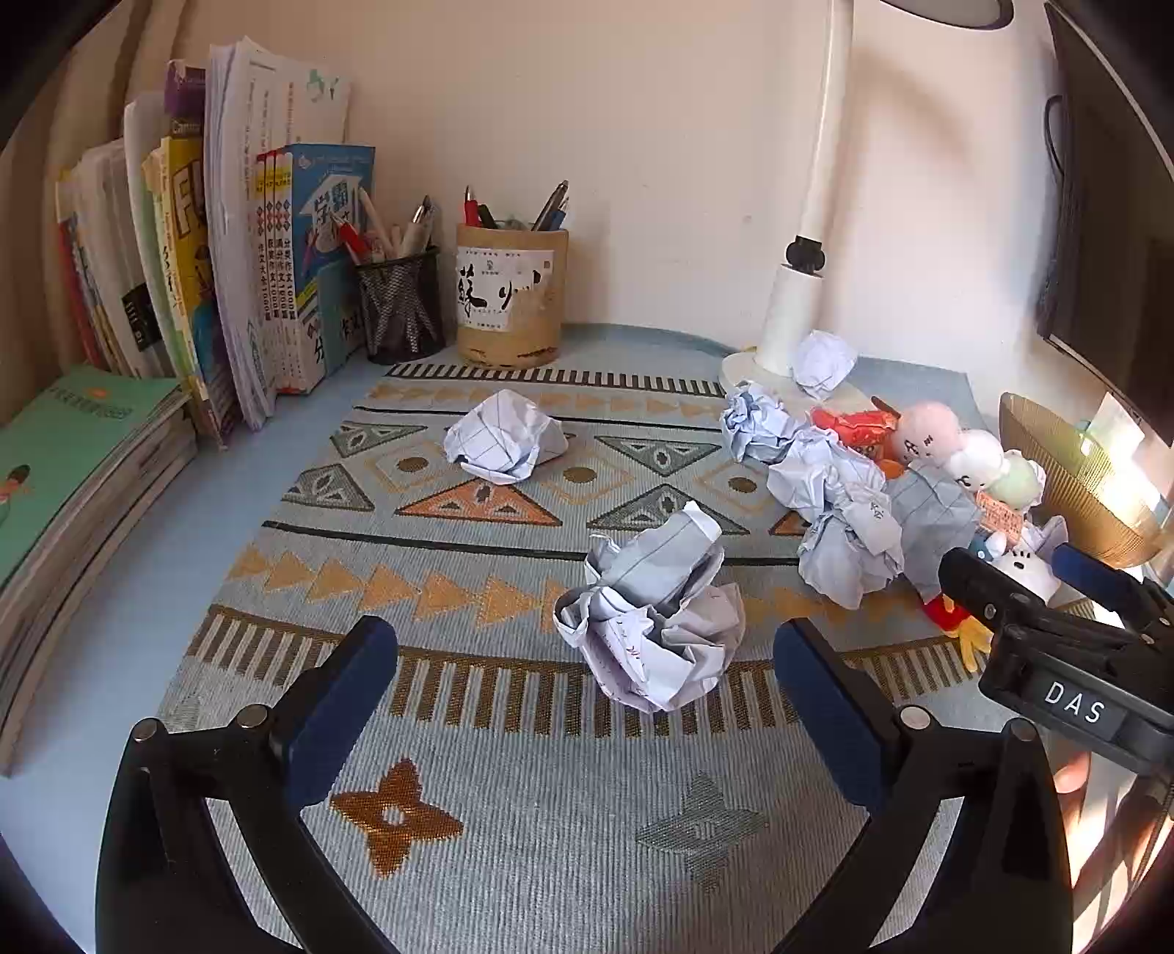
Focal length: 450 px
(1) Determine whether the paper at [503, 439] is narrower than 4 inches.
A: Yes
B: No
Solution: A
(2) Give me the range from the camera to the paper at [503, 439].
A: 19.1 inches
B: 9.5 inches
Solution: B
